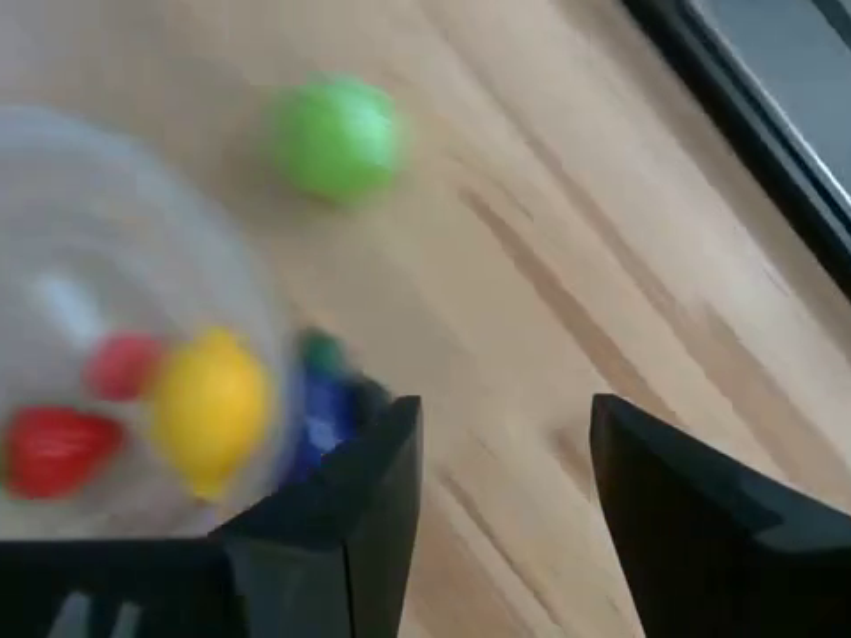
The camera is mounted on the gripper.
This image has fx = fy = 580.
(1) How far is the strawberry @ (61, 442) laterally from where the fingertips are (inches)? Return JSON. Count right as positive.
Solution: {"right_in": -5.9}
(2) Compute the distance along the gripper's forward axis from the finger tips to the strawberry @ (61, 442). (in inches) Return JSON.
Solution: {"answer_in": 3.0}
